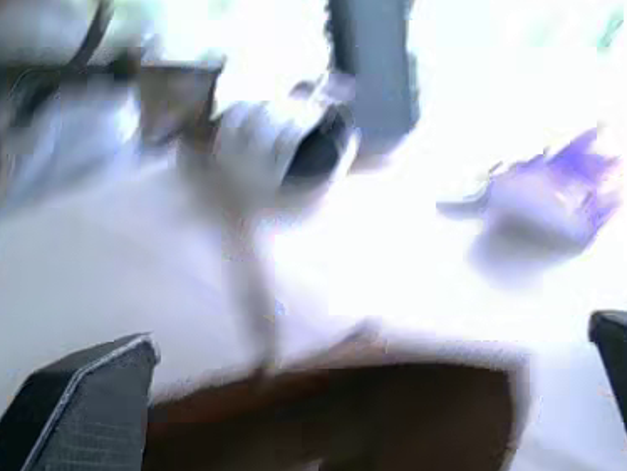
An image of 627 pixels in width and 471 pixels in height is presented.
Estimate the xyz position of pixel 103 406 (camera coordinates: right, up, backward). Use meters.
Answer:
(-0.027, -0.022, -0.083)

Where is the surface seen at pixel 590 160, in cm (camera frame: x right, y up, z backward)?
(18.8, 5.1, -44.8)

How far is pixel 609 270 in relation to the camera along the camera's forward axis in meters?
0.42

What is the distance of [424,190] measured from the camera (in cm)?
59.8

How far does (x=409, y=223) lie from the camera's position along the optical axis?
57.2 cm

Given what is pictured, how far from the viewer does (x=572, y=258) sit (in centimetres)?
45.1

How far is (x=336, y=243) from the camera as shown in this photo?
55.3cm

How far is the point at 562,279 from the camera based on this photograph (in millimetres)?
455

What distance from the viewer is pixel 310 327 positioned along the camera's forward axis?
444mm

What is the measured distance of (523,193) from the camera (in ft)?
1.59

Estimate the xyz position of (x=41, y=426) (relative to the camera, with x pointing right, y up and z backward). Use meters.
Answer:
(-0.029, -0.021, -0.070)

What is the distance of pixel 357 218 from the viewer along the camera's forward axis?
0.60 meters

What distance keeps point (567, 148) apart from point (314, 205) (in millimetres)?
249
